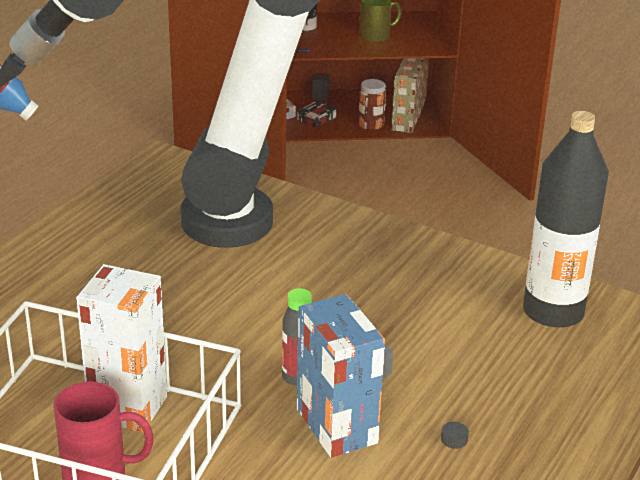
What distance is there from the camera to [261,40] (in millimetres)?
1761

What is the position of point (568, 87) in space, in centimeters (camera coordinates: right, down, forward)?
(75.3, -46.2, 383.5)

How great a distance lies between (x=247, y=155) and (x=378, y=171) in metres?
1.528

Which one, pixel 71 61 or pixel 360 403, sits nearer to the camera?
pixel 360 403

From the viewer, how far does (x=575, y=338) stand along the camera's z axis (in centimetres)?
176.0

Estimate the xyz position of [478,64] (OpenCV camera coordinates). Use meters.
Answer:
(0.417, -0.462, 3.332)

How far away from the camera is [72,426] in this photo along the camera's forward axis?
1.423 meters

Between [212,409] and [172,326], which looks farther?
[172,326]

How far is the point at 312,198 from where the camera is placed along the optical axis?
6.749ft

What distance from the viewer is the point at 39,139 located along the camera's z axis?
3.484 metres

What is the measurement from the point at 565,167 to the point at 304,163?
1792 mm

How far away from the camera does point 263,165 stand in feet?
6.356

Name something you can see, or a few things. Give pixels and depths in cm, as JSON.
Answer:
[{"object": "bottle", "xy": [566, 227], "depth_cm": 169.0}, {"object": "cap", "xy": [454, 435], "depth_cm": 156.4}]

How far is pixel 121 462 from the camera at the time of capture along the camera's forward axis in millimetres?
1489

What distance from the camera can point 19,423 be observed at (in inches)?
62.42

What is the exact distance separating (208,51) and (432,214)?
70.5 cm

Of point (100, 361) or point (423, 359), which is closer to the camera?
point (100, 361)

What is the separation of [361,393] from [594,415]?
0.326 metres
